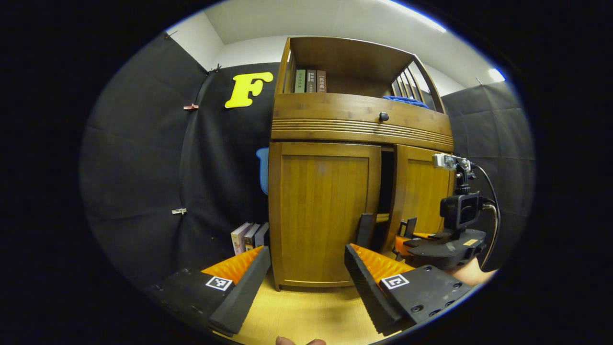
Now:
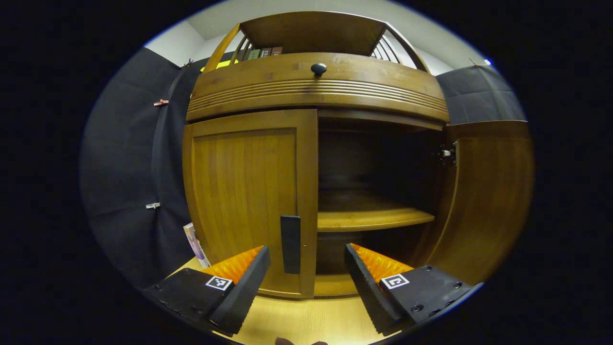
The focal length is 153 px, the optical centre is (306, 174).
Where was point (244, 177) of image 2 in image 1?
[331, 189]
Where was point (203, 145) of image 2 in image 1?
[293, 163]
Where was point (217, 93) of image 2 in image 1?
[304, 119]
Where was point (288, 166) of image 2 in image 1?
[363, 183]
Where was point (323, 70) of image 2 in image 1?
[387, 118]
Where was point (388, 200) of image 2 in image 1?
hidden
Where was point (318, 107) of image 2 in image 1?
[381, 144]
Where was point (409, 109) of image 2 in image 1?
[431, 146]
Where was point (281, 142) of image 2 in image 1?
[359, 167]
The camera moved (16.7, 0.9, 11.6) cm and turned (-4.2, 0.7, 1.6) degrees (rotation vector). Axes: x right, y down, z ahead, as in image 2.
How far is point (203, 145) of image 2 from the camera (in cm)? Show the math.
In image 1: (293, 163)
Lens distortion: too large to triangulate
Depth by eye ≈ 25.1 cm
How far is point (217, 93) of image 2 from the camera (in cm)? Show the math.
In image 1: (304, 119)
Lens distortion: too large to triangulate
Depth by eye ≈ 23.2 cm
